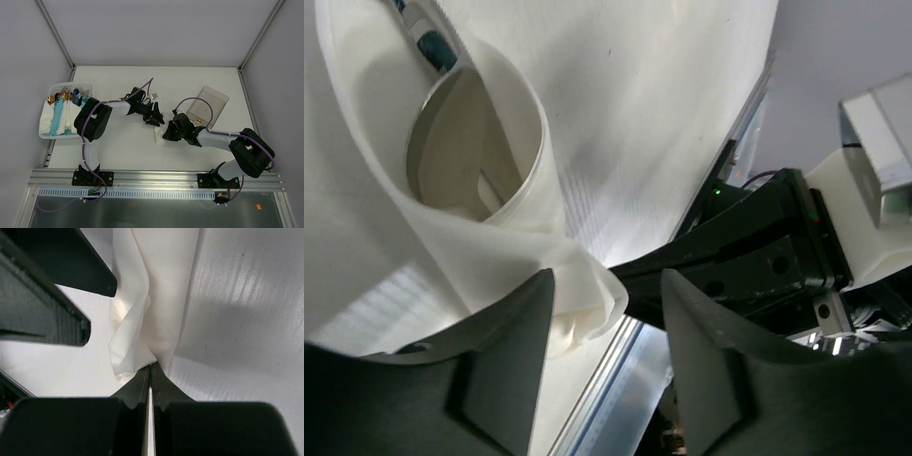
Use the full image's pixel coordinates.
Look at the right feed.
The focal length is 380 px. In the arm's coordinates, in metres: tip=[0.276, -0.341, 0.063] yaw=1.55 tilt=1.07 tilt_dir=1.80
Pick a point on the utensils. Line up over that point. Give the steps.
Utensils: at (456, 143)
Going straight down, the gripper lands at: (547, 264)
Error right in the image ≈ -0.011 m
Error up in the image ≈ 0.054 m
Image right, in the arm's axes = (cos(yaw), sin(yaw)) = (cos(1.55), sin(1.55)) = (0.021, 1.000)
Image up, in the arm's axes = (-sin(yaw), cos(yaw)) = (-1.000, 0.021)
Move = error right · image right + error up · image up = -0.011 · (0.021, 1.000) + 0.054 · (-1.000, 0.021) = (-0.054, -0.010) m
Goal = tip + move = (0.276, -0.341) + (-0.054, -0.010) = (0.222, -0.351) m
Distance to move = √((-0.054)² + (-0.010)²) = 0.055 m
Lined up to begin with (within 0.02 m)? 0.055 ≥ 0.02, so no
